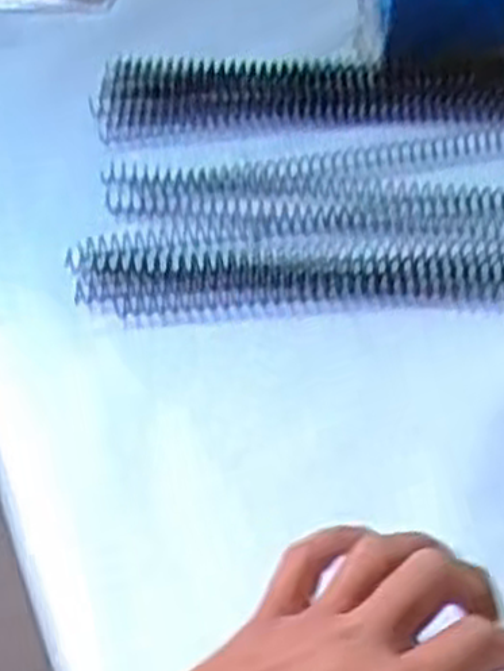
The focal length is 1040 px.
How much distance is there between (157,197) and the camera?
1.882ft

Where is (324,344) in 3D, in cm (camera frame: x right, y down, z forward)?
(3.4, 0.5, 49.5)

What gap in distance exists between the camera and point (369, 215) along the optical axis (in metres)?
0.554

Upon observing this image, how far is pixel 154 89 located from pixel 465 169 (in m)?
0.188

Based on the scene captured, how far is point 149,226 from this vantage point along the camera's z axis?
55.2 centimetres

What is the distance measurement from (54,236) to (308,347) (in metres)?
0.279

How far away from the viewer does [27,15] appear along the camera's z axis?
700 millimetres

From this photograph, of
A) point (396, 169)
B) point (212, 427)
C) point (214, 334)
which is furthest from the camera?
point (396, 169)

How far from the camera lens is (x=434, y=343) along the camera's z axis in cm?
48.8

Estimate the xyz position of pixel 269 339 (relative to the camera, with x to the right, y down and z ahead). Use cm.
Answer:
(0.8, 0.2, 50.0)

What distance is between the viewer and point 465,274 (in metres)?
0.523

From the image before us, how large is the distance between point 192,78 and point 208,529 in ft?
0.971

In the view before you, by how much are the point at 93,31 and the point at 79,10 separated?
0.061 feet

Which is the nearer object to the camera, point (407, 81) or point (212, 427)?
point (212, 427)

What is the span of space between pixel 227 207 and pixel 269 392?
130 mm

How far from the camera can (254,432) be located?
0.454 metres

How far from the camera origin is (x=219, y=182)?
1.867 ft

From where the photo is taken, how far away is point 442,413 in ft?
1.464

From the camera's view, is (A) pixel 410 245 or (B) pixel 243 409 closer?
(B) pixel 243 409

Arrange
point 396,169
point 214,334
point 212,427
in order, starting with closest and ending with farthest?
point 212,427 < point 214,334 < point 396,169

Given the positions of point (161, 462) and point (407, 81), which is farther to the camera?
point (407, 81)

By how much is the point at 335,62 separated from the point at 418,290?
181 millimetres

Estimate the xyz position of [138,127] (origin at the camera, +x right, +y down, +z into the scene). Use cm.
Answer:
(-6.6, -11.9, 61.8)
